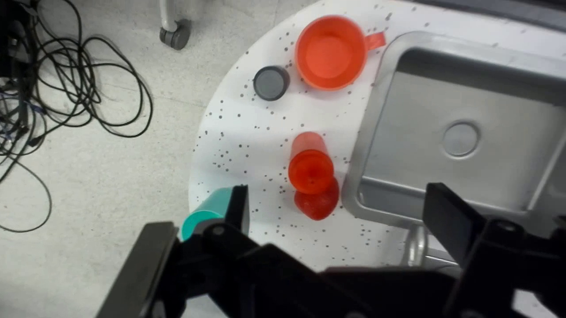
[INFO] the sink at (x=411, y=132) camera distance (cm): 37.1
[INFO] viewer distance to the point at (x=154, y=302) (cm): 8.2
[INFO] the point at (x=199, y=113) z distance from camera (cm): 89.3
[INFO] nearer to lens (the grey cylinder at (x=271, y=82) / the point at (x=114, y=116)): grey cylinder at (x=271, y=82)
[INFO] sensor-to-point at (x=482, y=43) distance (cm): 28.0
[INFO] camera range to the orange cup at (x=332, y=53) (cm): 29.6
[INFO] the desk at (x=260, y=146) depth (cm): 33.1
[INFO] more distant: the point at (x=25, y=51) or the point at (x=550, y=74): point at (x=25, y=51)
